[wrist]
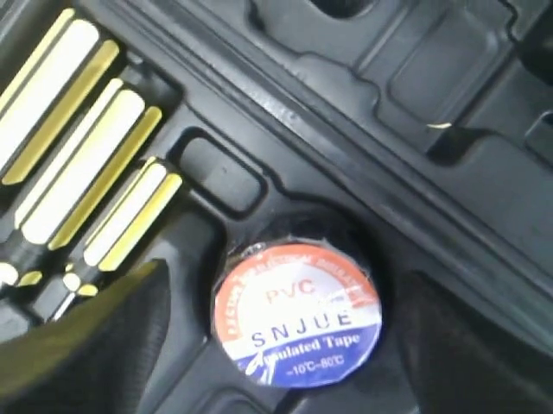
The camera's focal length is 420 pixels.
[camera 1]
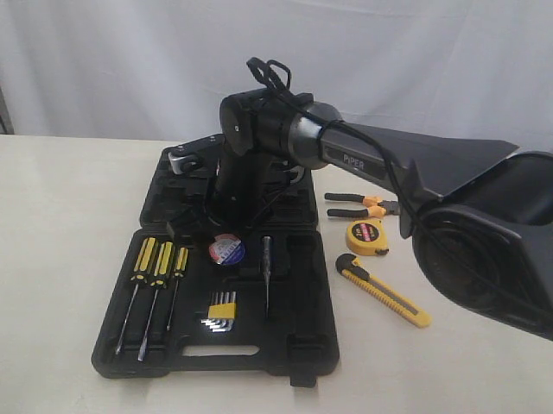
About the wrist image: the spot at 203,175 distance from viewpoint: 15.2 centimeters
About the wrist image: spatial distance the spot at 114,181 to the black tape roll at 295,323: 8.0 centimeters
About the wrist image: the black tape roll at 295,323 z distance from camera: 12.8 centimeters
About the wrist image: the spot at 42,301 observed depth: 15.1 centimeters
